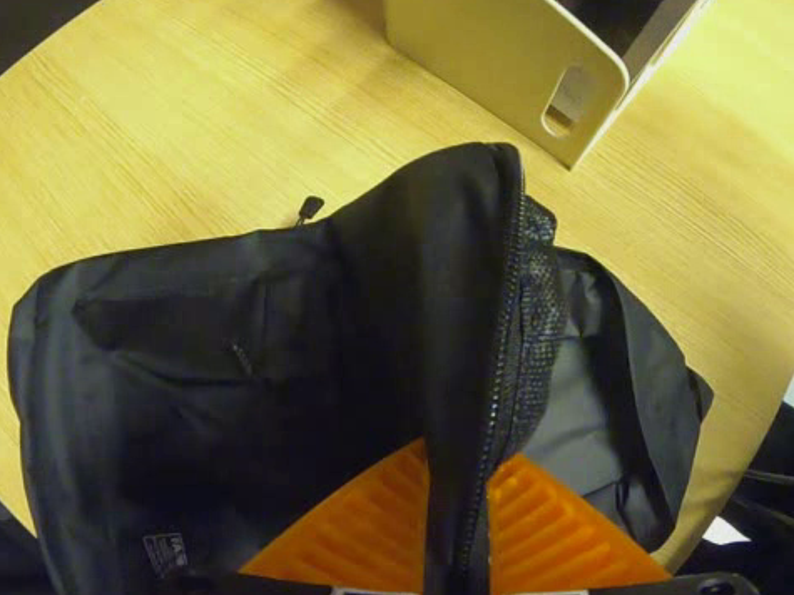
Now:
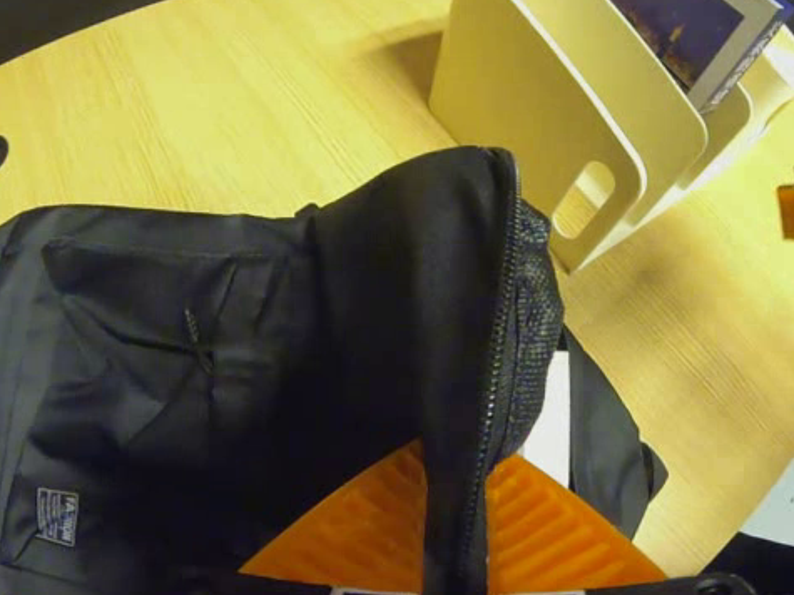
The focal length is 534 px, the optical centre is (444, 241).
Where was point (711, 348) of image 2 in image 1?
[718, 212]
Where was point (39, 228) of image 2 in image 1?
[62, 290]
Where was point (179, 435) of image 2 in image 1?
[279, 425]
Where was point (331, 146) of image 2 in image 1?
[302, 102]
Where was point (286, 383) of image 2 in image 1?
[359, 347]
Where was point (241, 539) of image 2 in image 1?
hidden
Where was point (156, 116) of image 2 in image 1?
[123, 125]
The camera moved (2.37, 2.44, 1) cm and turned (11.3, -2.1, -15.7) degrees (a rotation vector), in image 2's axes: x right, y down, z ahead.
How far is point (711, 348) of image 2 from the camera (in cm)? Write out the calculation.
In image 1: (718, 212)
Lens distortion: too large to triangulate
Estimated depth ≈ 41.7 cm
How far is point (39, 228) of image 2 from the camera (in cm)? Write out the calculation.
In image 1: (62, 290)
Lens distortion: too large to triangulate
Estimated depth ≈ 27.7 cm
